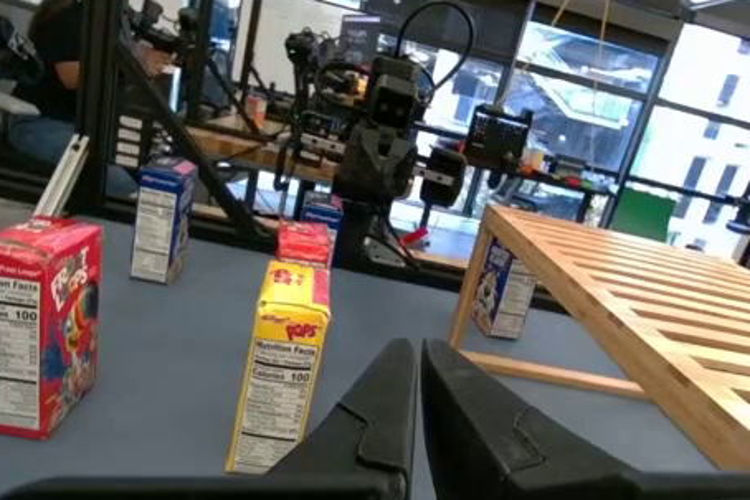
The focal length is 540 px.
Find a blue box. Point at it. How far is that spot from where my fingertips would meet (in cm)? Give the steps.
Where the fingertips would meet: at (428, 368), depth ≈ 10.9 cm
Blue box: at (169, 174), depth ≈ 50.9 cm
Forward = object depth − fingertip depth = 50.9 − 10.9 = 40.0 cm
Right of the fingertips ≈ -20.7 cm
Down from the fingertips ≈ -11.6 cm
Straight-line distance = √(forward² + right² + down²) = √(40.0² + (-20.7)² + (-11.6)²) = 46.5 cm
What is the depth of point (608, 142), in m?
3.843
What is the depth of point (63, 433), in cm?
30.3
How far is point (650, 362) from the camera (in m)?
0.232
